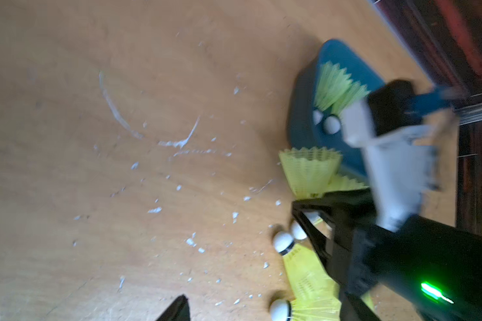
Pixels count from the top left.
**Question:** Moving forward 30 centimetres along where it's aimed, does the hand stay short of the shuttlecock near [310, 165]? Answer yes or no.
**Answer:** No

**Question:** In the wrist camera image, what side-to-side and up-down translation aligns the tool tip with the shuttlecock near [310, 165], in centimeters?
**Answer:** Right by 5.0 centimetres, then up by 0.2 centimetres

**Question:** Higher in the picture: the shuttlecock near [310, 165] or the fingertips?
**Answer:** The shuttlecock near [310, 165]

